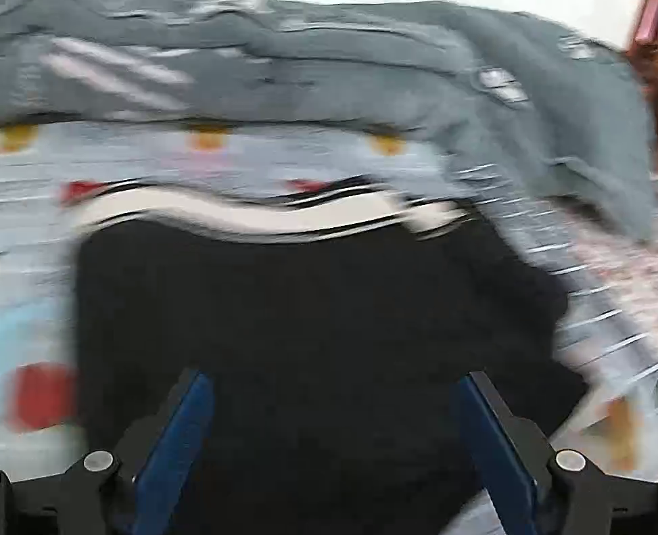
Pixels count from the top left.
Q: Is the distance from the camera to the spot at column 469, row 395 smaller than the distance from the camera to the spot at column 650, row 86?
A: yes
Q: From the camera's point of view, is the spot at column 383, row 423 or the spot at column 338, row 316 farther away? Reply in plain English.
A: I think the spot at column 338, row 316.
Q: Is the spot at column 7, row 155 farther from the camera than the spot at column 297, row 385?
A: yes
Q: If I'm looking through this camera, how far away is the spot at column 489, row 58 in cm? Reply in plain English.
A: It's roughly 62.4 cm from the lens.
